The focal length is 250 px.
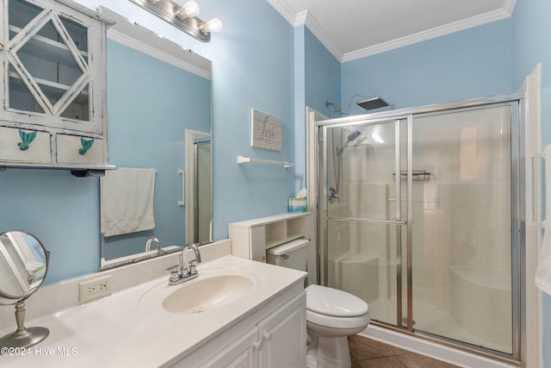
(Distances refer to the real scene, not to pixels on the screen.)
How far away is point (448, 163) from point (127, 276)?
2.43m

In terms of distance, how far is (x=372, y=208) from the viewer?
237 cm

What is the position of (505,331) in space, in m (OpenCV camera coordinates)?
(1.64, 1.05, 1.81)

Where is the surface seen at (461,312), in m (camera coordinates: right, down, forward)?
(1.52, 1.05, 2.09)

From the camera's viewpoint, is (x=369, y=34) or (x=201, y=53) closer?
(x=201, y=53)

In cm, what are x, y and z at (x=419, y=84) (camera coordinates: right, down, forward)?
(151, -104, 268)

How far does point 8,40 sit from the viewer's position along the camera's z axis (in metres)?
0.77

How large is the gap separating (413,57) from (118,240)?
10.2 ft

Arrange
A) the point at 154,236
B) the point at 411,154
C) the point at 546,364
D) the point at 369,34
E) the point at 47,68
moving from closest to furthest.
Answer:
the point at 47,68
the point at 154,236
the point at 546,364
the point at 411,154
the point at 369,34

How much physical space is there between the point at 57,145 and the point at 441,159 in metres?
2.54

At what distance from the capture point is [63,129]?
876 millimetres

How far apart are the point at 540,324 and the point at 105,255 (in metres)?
2.49

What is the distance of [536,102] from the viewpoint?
5.27 feet

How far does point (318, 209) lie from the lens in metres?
2.50

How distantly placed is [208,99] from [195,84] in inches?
4.5

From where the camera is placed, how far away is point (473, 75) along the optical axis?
2.42m

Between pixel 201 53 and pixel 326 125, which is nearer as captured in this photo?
pixel 201 53

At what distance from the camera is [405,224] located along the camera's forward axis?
2150mm

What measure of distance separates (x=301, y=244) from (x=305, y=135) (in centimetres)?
100

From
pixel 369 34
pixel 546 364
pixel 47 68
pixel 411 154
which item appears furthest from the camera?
pixel 369 34

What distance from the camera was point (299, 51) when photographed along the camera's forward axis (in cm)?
237

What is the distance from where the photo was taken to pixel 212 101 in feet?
5.11
